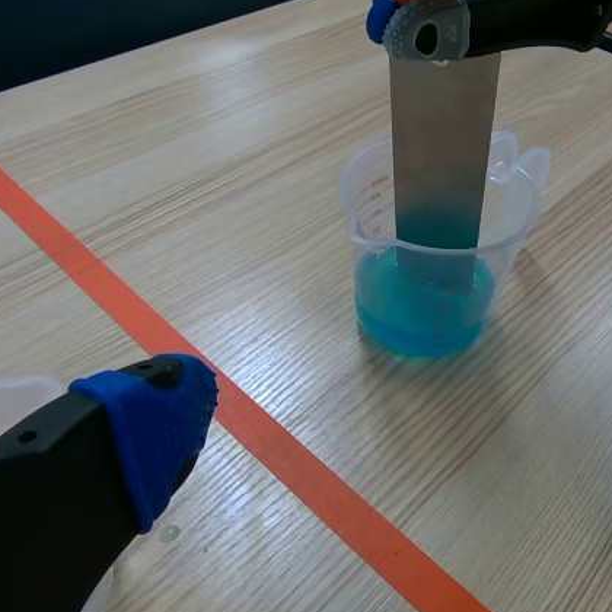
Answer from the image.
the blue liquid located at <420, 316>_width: 6.9 cm
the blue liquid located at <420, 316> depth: 28.4 cm
